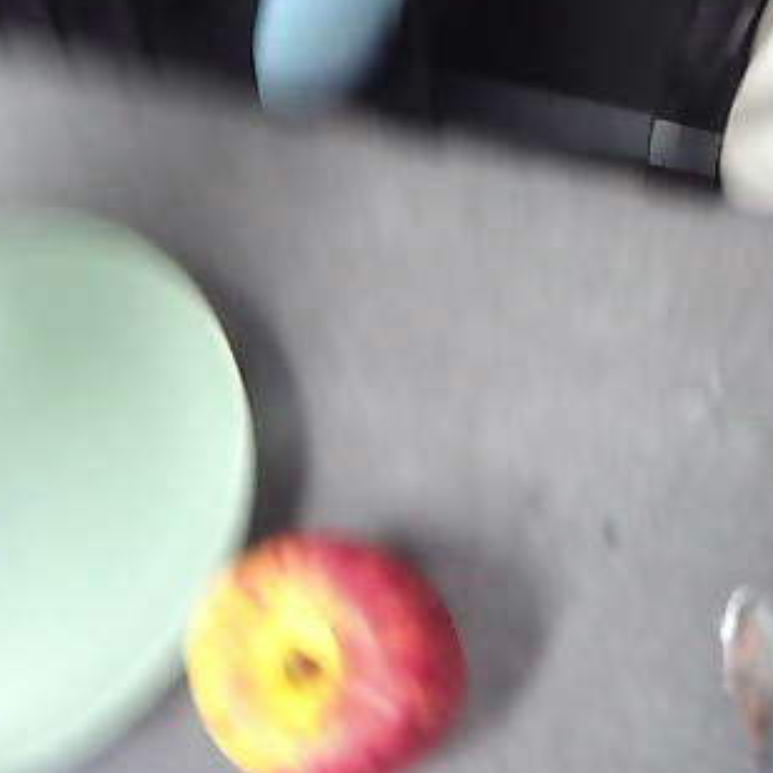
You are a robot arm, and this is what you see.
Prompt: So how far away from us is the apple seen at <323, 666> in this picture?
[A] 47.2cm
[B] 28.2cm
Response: B

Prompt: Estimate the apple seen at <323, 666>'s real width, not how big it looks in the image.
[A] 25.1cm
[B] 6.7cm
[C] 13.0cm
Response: B

